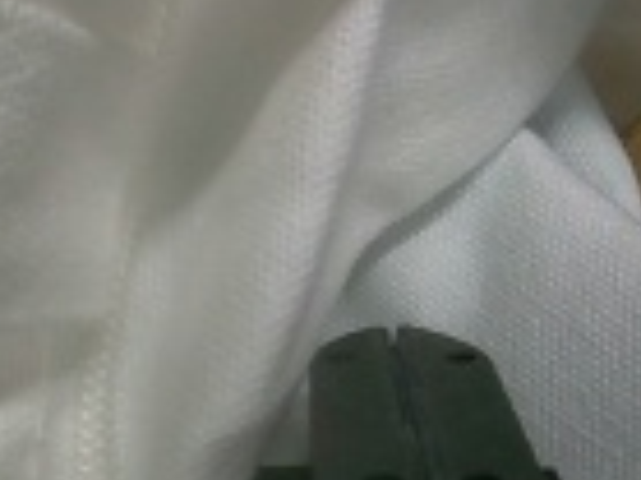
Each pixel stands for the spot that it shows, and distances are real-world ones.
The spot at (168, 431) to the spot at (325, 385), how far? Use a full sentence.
The Euclidean distance from the spot at (168, 431) to the spot at (325, 385) measures 1.6 cm.
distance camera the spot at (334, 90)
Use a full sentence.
Along the camera's viewing axis, the spot at (334, 90) is 9.6 cm out.
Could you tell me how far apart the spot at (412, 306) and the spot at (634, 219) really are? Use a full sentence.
The real-world distance between the spot at (412, 306) and the spot at (634, 219) is approximately 2.7 cm.
